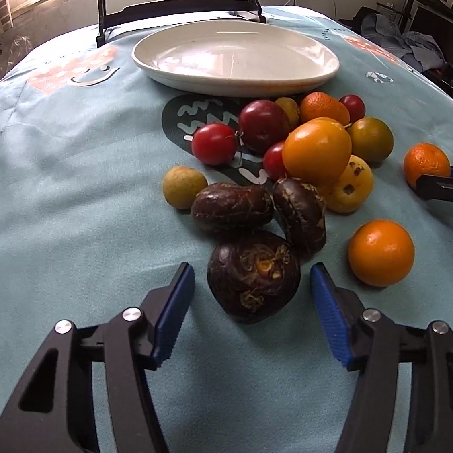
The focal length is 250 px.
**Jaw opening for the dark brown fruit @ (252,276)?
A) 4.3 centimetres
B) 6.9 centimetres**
A) 4.3 centimetres

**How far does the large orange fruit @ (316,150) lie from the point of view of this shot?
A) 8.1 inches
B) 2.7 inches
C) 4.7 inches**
C) 4.7 inches

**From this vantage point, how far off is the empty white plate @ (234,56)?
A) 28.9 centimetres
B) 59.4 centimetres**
A) 28.9 centimetres

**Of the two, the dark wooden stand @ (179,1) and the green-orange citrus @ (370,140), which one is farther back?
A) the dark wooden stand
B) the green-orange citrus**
A) the dark wooden stand

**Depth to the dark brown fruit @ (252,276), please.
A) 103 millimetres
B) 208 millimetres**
A) 103 millimetres

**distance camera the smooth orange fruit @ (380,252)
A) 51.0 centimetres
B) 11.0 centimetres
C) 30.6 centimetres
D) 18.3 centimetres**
B) 11.0 centimetres

